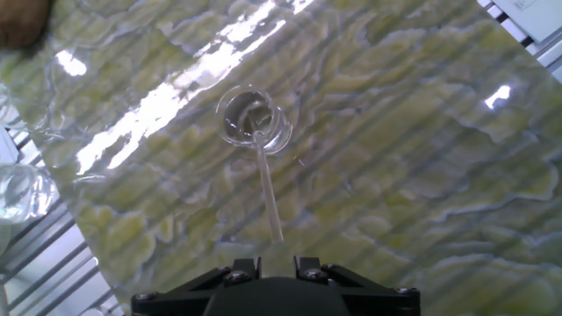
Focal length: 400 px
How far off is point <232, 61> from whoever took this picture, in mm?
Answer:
547mm
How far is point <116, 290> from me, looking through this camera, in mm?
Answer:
548mm
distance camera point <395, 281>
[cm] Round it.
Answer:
46cm
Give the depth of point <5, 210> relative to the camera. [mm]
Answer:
586mm
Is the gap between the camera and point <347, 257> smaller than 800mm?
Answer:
Yes
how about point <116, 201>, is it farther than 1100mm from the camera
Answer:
No
